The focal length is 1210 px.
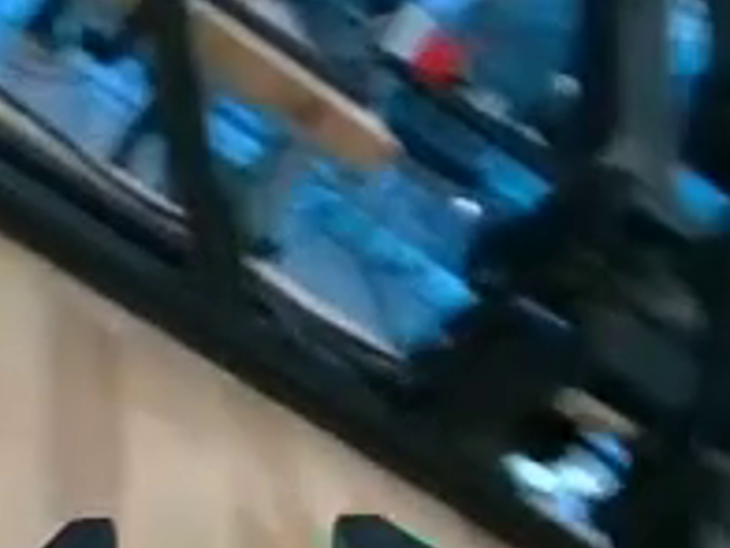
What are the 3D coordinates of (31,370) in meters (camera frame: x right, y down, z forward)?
(-0.115, 0.033, 0.406)

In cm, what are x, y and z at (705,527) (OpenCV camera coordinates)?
(10.3, 7.9, 39.6)

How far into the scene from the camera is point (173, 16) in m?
0.47

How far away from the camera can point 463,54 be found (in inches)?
167.52

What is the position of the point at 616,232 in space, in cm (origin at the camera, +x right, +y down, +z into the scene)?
(9.9, -1.5, 52.4)

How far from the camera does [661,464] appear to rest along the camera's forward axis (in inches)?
16.21

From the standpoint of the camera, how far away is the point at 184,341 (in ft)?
1.70

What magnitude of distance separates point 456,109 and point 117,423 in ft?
12.78

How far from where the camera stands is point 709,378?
42.3cm

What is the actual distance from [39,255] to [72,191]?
4.2 cm

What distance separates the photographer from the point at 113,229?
0.53 metres

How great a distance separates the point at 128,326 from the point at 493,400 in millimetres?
170

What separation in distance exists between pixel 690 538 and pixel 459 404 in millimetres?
183

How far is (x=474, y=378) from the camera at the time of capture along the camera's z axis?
0.56m

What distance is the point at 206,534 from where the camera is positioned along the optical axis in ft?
1.28

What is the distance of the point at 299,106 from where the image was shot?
1562 mm
